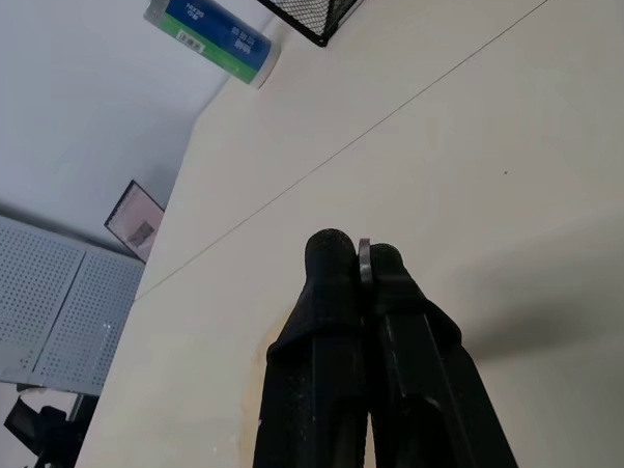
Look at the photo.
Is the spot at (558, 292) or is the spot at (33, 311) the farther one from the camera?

the spot at (33, 311)

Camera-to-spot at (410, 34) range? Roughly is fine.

10 inches

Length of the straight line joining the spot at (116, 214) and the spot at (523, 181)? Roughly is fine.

45 inches

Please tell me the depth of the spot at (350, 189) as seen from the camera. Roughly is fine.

10 inches

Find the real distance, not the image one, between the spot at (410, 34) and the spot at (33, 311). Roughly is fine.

56 inches

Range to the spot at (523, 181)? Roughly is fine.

6 inches

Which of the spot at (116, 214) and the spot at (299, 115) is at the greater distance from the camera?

the spot at (116, 214)

